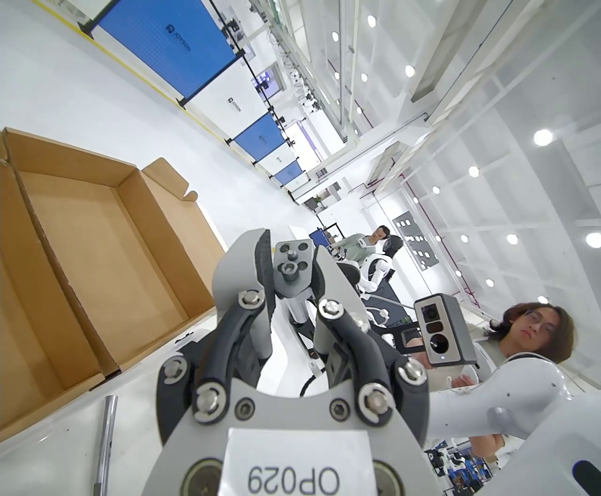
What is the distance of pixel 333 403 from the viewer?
61 millimetres

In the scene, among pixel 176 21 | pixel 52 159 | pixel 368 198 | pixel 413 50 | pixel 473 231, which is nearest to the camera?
pixel 52 159

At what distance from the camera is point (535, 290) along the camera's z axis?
4575mm

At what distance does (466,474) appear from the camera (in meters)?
3.925

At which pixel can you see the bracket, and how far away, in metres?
[293, 267], 0.123 metres

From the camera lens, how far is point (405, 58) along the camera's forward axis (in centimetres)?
420.8

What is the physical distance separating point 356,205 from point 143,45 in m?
6.646

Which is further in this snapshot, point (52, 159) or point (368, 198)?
point (368, 198)

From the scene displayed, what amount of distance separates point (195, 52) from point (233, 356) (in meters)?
3.671

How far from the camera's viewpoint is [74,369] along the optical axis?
211 millimetres

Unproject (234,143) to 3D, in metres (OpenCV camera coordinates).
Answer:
(-1.137, -2.162, 4.382)

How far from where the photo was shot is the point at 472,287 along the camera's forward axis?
21.313ft

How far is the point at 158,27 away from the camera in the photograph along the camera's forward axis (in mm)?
2092

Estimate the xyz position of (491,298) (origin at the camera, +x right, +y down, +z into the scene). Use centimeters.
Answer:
(563.6, 129.5, 607.6)

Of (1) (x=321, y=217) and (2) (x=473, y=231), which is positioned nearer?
(2) (x=473, y=231)

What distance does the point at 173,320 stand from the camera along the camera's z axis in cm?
39.8

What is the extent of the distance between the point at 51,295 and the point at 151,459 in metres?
0.224

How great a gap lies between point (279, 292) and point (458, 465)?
674.8 centimetres
